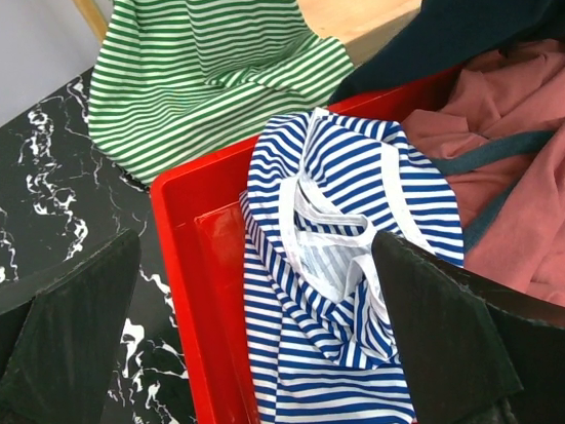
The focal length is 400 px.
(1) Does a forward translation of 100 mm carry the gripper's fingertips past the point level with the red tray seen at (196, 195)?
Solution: No.
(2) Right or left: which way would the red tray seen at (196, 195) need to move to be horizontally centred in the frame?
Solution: right
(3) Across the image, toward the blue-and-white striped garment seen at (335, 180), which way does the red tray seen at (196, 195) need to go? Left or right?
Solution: right
